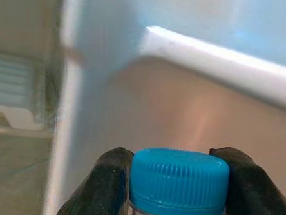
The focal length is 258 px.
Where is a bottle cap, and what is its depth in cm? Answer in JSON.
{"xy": [179, 184], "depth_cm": 7.2}
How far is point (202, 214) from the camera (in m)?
0.073
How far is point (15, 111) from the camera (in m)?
0.280
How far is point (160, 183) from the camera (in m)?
0.073
